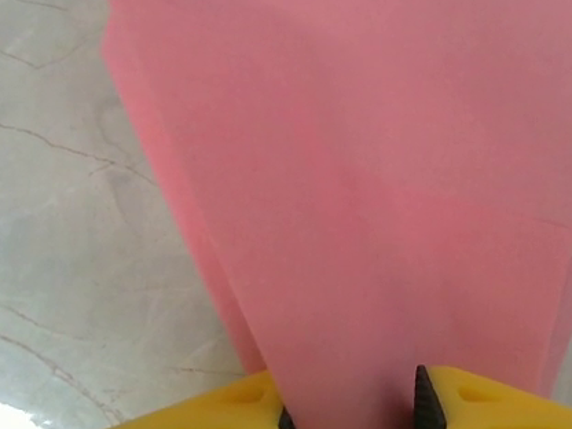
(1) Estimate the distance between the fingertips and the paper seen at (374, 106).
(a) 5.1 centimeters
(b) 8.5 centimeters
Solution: (a) 5.1 centimeters
